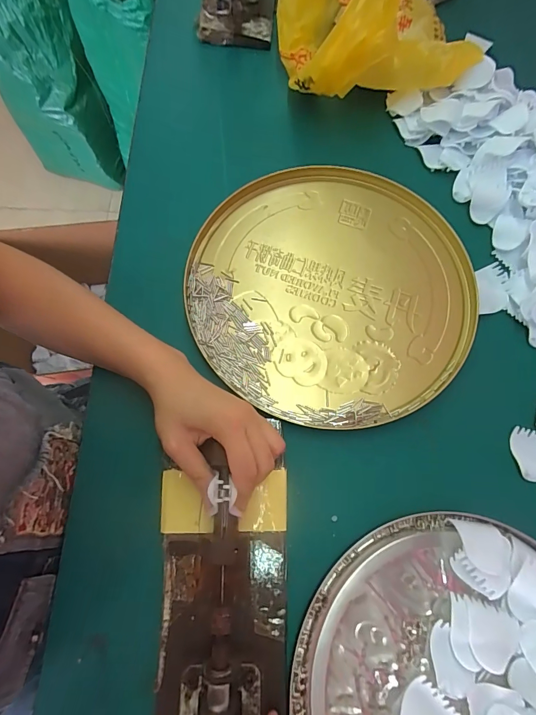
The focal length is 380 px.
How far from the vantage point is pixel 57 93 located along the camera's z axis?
1.06 m

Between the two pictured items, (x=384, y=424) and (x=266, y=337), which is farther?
(x=266, y=337)

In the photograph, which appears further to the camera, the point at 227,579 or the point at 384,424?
the point at 384,424

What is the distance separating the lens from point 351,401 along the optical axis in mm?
366

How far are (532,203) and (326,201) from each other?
0.727 ft

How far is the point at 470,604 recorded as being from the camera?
0.30 m

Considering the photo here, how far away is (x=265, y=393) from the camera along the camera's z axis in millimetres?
368

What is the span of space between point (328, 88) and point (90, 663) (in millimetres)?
613

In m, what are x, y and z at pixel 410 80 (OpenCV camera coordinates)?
(0.174, -0.338, 0.461)

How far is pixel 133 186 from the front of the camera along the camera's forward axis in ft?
1.86

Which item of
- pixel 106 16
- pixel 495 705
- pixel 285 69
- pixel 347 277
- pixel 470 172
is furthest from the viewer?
pixel 106 16

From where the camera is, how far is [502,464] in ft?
1.15

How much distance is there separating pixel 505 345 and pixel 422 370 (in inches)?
3.91

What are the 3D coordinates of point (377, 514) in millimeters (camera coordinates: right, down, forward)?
(96, 138, 332)

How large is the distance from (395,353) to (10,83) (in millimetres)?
1324

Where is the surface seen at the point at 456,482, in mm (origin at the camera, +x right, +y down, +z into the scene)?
(172, 114, 345)

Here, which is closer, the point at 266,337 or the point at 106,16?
the point at 266,337

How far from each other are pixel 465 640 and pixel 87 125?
140.5 cm

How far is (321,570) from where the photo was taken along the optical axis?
31.8 centimetres

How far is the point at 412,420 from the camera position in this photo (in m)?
0.35

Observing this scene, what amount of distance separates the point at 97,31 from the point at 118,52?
4.9 cm

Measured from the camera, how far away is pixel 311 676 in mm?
292

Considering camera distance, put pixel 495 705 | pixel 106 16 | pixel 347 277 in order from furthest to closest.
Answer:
1. pixel 106 16
2. pixel 347 277
3. pixel 495 705
